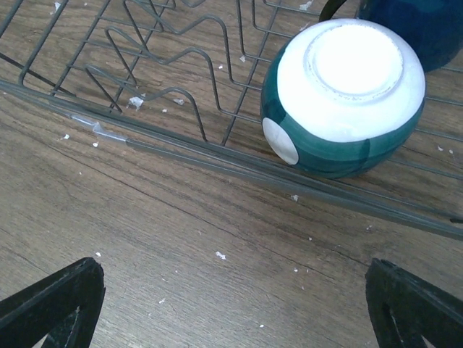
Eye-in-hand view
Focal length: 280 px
In which vertical direction, as seen in the image, should the gripper move to get farther from the small bowl located at (344,86)? -> down
Reply with right or left: which side of the dish rack located at (121,97) is the small bowl located at (344,86) on in the image? -> right
Would the dark blue cup have to shift to the right or to the left to be centred horizontally in the shot? -> left
In the image, to move the dish rack located at (121,97) to the dark blue cup, is the direction down or up? -> up
Which way, closer to the camera or farther from it, must the small bowl located at (344,86) be carried to arrive at the dish rack located at (121,97)? -> farther
